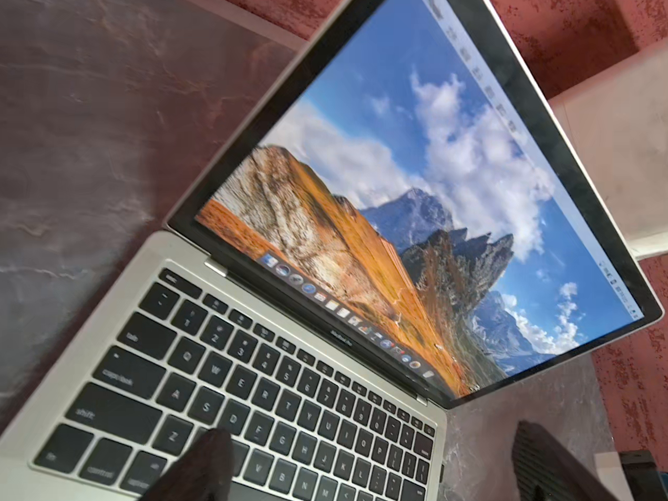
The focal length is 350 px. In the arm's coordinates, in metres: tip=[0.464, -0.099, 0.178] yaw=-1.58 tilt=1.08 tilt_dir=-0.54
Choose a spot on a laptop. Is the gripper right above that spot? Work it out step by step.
Laptop: pixel (389, 258)
Going straight down, the gripper lands at: (182, 419)
Offset right in the image ~ 0.089 m
Offset up in the image ~ 0.093 m
Image right, in the arm's axes = (cos(yaw), sin(yaw)) = (cos(-1.58), sin(-1.58)) = (-0.009, -1.000)
Image up, in the arm's axes = (-sin(yaw), cos(yaw)) = (1.000, -0.009)
Move = offset right * image right + offset up * image up = 0.089 * (-0.009, -1.000) + 0.093 * (1.000, -0.009) = (0.092, -0.090) m
New position = tip + move = (0.464, -0.099) + (0.092, -0.090) = (0.556, -0.189) m
Distance to move = sqrt(0.092**2 + (-0.090)**2) = 0.129 m
Lined up (within 0.02 m)? 0.129 >= 0.02, so no
